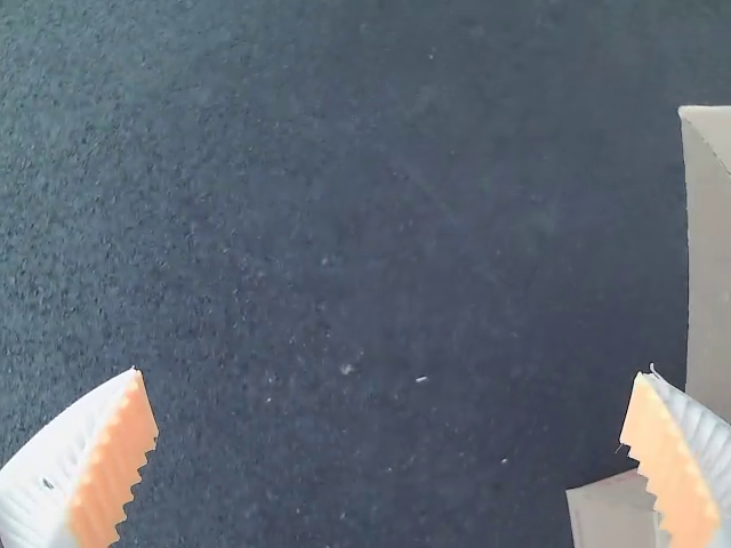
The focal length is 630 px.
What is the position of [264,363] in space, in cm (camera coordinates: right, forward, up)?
(-5.6, 26.5, -3.4)

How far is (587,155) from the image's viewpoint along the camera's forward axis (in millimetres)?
307

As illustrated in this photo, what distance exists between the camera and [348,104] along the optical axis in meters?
0.298

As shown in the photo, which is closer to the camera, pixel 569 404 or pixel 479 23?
pixel 569 404

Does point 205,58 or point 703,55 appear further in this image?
point 703,55

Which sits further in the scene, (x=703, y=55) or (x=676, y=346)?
(x=703, y=55)

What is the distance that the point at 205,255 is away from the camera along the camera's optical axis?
0.273 meters

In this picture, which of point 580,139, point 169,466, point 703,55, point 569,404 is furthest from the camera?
point 703,55

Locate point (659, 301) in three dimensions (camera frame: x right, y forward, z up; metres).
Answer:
(0.133, 0.292, -0.008)

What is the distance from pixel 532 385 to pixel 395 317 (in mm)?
69

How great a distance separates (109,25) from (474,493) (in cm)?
31.4

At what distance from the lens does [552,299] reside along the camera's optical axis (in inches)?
11.26

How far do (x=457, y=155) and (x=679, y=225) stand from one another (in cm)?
12.5

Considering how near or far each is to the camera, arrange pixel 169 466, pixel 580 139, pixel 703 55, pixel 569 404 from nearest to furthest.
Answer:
pixel 169 466 < pixel 569 404 < pixel 580 139 < pixel 703 55

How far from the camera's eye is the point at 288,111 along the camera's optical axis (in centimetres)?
29.4

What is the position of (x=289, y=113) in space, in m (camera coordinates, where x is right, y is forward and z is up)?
(-0.051, 0.293, 0.083)

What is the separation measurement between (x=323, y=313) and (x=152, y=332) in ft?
0.257

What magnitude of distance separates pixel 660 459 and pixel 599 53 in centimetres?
28.3

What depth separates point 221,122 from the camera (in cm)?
28.9

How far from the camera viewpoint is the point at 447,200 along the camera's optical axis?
291mm

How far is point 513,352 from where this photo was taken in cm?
27.8

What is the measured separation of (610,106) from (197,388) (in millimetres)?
256

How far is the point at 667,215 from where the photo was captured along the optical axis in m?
0.304
